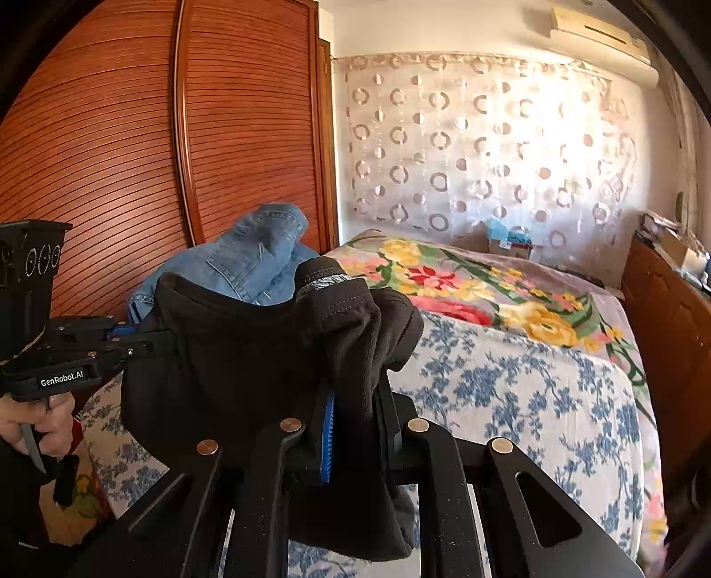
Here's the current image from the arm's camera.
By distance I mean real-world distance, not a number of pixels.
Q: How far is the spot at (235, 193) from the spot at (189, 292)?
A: I get 85.7 cm.
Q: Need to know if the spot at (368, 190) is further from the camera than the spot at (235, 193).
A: Yes
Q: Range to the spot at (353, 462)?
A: 9.0 cm.
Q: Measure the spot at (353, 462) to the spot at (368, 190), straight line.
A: It comes to 221.8 cm.
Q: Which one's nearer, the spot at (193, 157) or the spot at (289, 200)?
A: The spot at (193, 157) is nearer.
